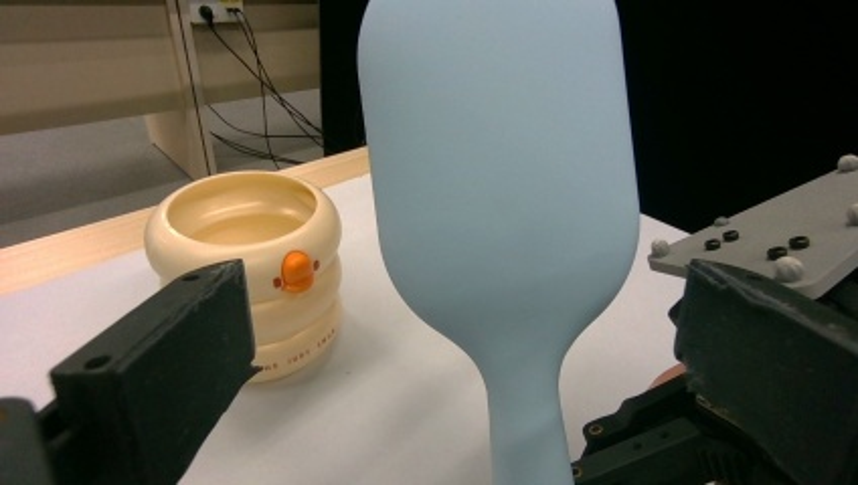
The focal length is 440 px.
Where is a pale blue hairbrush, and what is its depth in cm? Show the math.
Pixel: (500, 203)
Edge pixels: (381, 252), (639, 224)
Apparent size = sqrt((639 - 381)**2 + (252 - 224)**2) = 260 px
True size ~ 7.0 cm
Distance = focal length * true size / apparent size = 440 * 7.0 / 260 = 11.8 cm
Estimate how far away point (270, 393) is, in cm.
26.3
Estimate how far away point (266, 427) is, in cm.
24.6
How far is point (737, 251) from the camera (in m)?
0.129
